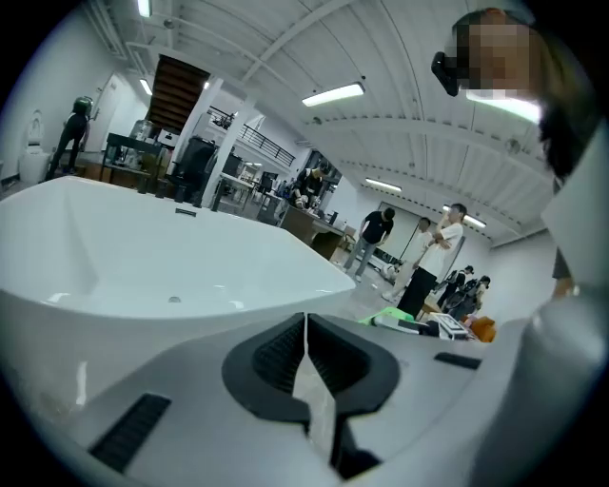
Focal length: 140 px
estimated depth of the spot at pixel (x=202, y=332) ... 0.21m
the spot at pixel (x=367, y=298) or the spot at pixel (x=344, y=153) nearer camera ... the spot at pixel (x=367, y=298)
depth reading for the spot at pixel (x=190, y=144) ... 2.19m
